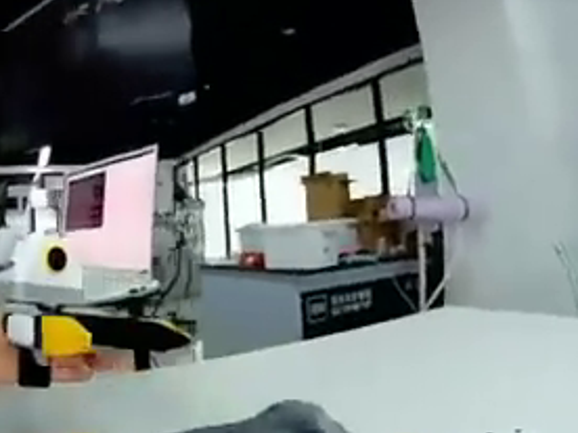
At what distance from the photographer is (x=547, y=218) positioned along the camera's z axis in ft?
7.146

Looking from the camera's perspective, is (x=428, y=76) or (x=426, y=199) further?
(x=428, y=76)

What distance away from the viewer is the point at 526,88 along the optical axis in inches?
86.31

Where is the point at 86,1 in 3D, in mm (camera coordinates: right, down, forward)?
(-386, -433, 733)

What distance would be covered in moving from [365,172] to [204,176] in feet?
9.047

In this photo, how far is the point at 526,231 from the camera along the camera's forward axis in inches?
88.66

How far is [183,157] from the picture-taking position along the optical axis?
20.095 ft

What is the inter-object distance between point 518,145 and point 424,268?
0.909m

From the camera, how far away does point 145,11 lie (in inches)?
26.89

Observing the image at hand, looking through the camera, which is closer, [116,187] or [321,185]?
[116,187]

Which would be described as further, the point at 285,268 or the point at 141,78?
the point at 285,268

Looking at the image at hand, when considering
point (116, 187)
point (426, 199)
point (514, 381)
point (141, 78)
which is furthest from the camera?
point (426, 199)

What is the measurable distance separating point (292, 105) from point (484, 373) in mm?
4766

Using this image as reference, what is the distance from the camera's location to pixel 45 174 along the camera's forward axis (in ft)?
18.892

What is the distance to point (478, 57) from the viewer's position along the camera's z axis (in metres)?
2.410

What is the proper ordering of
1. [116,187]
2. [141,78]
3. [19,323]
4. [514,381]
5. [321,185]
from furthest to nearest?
1. [321,185]
2. [116,187]
3. [141,78]
4. [514,381]
5. [19,323]

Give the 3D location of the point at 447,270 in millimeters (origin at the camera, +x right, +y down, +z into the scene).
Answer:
(983, 327, 2609)

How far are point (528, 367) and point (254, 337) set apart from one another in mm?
2078

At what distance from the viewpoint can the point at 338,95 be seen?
4.469 meters

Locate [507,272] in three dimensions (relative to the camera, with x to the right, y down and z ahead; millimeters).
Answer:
(1269, 310, 2324)

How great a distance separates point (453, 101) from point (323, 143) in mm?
2204

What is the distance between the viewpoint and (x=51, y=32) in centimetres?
77.3

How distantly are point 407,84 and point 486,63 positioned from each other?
1386 mm
